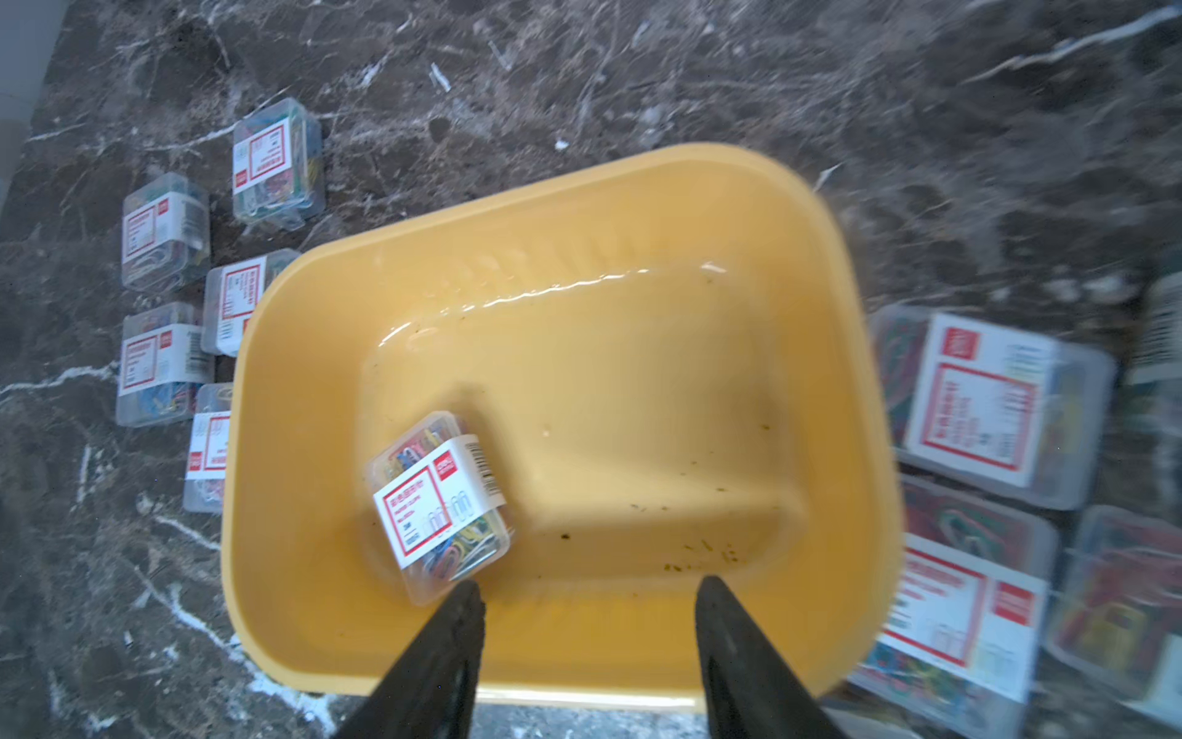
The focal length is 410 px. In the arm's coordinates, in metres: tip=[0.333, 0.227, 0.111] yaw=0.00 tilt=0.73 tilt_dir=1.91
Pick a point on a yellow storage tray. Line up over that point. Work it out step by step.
Yellow storage tray: pixel (625, 311)
Where the gripper would land: (652, 536)
Gap right in the image ≈ -0.010 m
Gap up in the image ≈ 0.096 m
Image right, in the arm's axes = (cos(yaw), sin(yaw)) = (cos(0.00), sin(0.00)) = (1.000, 0.000)
Image up, in the arm's axes = (-sin(yaw), cos(yaw)) = (0.000, 1.000)
Move = gap right × image right + gap up × image up = -0.010 × (1.000, 0.000) + 0.096 × (0.000, 1.000) = (-0.010, 0.096) m
Goal = tip + move = (0.333, 0.227) + (-0.010, 0.096) = (0.323, 0.323) m
Length of the move = √((-0.010)² + 0.096²) = 0.097 m
Already lined up (within 0.02 m)? 0.097 ≥ 0.02, so no
